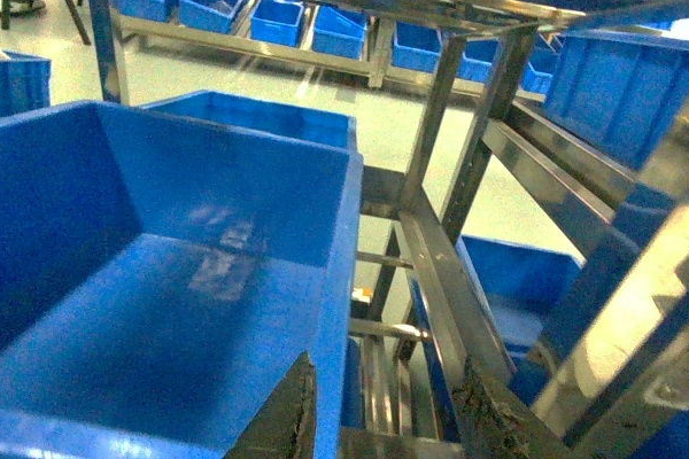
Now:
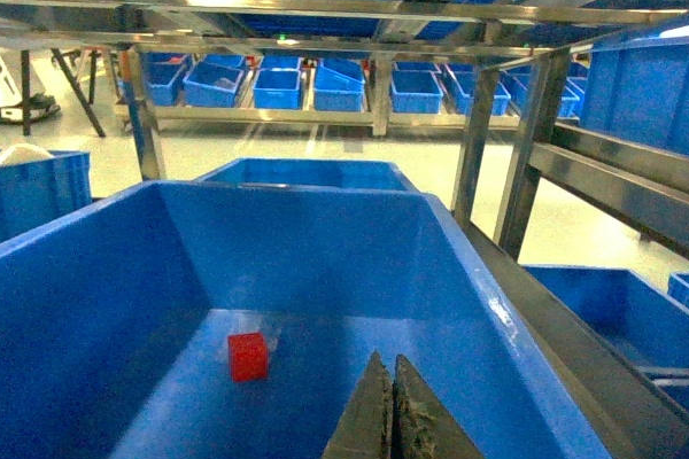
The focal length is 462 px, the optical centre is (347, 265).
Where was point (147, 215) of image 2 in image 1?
[82, 133]
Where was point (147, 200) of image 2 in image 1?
[81, 118]
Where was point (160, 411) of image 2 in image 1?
[66, 317]
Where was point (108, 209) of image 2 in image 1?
[34, 122]
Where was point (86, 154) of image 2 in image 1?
[48, 61]
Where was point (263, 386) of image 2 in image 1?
[169, 308]
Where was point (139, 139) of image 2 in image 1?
[103, 53]
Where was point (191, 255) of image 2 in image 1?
[126, 179]
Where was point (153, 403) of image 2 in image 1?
[61, 309]
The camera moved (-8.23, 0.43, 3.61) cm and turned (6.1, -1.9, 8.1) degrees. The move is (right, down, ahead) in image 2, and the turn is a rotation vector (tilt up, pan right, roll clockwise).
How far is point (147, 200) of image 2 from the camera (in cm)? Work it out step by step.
In image 1: (81, 118)
Lens distortion: small
Without the rotation = (81, 118) rotated by (-6.1, 1.9, -8.1) degrees = (93, 208)
Shift in x = 93 − 147 = -54 px
Pixels from centre = 93 − 347 = -254 px
Depth = (focal length × move right − pixels from centre × move ahead) ÷ shift = (462 × (-8.23) − (-254) × 3.61) ÷ (-54) = (-3802.26 − (-916.94)) ÷ (-54) = -2885.32 ÷ (-54) = 53.4 cm
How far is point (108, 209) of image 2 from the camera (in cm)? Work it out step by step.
In image 1: (34, 122)
Lens distortion: small
Without the rotation = (34, 122) rotated by (-6.1, 1.9, -8.1) degrees = (49, 219)
Shift in x = 49 − 108 = -59 px
Pixels from centre = 49 − 347 = -298 px
Depth = (focal length × move right − pixels from centre × move ahead) ÷ shift = (462 × (-8.23) − (-298) × 3.61) ÷ (-59) = (-3802.26 − (-1075.78)) ÷ (-59) = -2726.48 ÷ (-59) = 46.2 cm
